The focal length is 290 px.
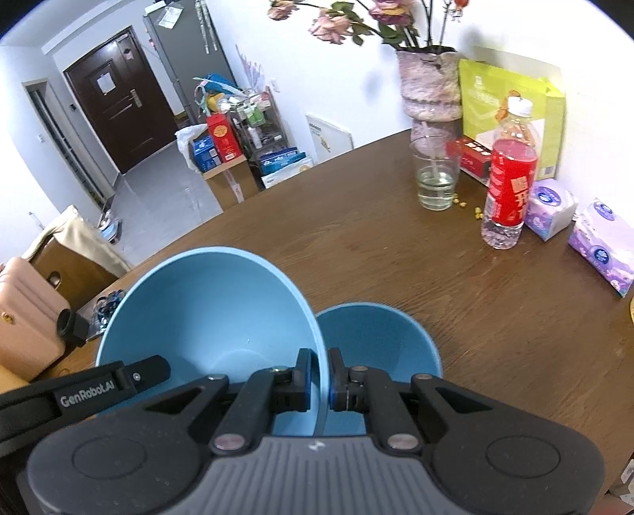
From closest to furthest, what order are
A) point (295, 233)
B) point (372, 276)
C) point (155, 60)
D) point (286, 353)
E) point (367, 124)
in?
1. point (286, 353)
2. point (372, 276)
3. point (295, 233)
4. point (367, 124)
5. point (155, 60)

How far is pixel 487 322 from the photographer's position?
1.049 feet

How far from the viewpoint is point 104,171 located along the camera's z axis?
10.293ft

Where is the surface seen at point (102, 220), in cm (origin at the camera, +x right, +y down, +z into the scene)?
(-233.7, -69.7, 249.5)

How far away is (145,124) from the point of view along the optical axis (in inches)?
132.50

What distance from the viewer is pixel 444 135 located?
50.5 centimetres

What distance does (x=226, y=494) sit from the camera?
1.54 inches

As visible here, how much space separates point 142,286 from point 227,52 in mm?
2818

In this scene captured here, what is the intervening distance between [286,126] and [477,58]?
157.8 centimetres

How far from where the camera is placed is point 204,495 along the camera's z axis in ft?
0.124

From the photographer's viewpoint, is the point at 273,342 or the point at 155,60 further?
the point at 155,60

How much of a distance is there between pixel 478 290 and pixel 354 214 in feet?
0.814

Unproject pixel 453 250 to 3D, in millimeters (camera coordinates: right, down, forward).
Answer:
(197, -51, 399)

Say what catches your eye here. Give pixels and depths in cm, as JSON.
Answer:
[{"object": "red-labelled bottle", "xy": [509, 178], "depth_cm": 28.3}, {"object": "green bag", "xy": [483, 89], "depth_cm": 36.0}]

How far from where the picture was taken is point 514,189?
29.0cm

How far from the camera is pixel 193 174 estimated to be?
2.666 m

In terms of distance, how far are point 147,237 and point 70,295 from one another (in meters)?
1.753

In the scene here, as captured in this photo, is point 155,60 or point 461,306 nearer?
point 461,306
